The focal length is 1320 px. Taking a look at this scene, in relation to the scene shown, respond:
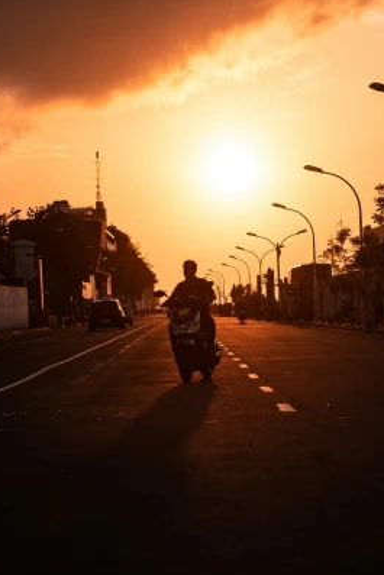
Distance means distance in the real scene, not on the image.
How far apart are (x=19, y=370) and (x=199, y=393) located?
8.65 m

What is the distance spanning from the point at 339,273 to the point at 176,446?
6891 cm

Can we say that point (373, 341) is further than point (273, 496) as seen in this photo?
Yes

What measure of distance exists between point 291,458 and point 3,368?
56.8 feet

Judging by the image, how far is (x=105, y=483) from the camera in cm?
904

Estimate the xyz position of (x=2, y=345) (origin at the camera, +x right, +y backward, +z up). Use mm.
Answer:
(-6828, -47385, -2085)

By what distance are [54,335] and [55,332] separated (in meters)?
9.99

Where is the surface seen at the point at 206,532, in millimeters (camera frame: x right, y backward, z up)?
(77, -7002, -1303)

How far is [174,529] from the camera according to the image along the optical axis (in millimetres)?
7116

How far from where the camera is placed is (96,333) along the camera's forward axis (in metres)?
64.6

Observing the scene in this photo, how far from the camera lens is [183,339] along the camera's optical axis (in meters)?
20.7

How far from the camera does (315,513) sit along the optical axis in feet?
24.8

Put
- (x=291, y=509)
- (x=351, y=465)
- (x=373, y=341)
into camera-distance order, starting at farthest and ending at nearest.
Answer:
(x=373, y=341)
(x=351, y=465)
(x=291, y=509)

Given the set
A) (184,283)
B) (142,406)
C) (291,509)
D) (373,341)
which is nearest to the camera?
(291,509)

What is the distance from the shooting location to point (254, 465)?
32.5 feet

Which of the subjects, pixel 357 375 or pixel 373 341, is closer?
pixel 357 375

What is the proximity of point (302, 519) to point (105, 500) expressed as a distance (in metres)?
1.43

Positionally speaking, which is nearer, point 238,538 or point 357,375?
point 238,538

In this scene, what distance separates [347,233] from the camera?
78802 millimetres

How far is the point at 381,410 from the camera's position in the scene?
14590 millimetres

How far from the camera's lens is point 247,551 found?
6.44 m

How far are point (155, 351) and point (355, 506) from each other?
93.8 ft

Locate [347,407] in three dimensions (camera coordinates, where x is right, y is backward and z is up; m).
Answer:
(1.79, -15.15, -1.38)
